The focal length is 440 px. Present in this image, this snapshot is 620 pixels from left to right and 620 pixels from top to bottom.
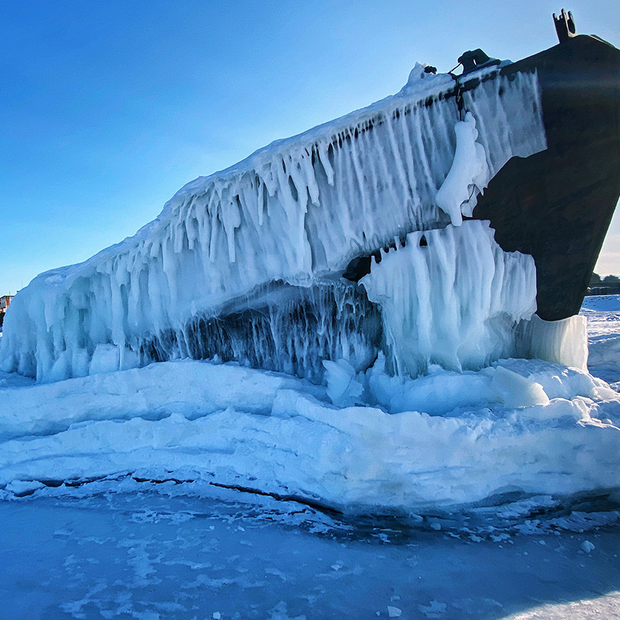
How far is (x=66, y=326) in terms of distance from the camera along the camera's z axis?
7.16m

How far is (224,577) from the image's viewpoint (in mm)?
3288

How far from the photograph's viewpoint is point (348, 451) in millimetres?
4197

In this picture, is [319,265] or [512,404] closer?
[512,404]

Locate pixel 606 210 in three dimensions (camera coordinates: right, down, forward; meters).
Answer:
(3.29, -1.09, 5.25)

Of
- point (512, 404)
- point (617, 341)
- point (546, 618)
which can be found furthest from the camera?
point (617, 341)

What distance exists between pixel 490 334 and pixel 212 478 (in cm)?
376

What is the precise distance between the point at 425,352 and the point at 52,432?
5162mm

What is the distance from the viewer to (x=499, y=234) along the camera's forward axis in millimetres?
5299

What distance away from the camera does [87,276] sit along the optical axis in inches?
269

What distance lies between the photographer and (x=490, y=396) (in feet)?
15.5

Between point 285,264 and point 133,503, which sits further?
point 285,264

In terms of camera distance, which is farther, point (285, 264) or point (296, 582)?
point (285, 264)

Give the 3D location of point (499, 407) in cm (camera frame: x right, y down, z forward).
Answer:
(188, 99, 452)

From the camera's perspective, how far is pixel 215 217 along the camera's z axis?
239 inches

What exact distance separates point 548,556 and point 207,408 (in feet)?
12.7

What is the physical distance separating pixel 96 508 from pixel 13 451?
6.06 ft

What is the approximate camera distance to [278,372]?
5873mm

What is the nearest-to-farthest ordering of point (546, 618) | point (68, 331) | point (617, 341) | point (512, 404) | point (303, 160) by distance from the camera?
point (546, 618) < point (512, 404) < point (303, 160) < point (68, 331) < point (617, 341)

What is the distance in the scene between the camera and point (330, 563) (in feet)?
11.3

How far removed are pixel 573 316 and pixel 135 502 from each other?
5728 millimetres

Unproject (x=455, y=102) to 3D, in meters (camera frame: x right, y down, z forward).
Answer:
(1.59, -2.29, 5.20)

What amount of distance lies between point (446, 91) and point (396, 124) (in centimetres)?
60
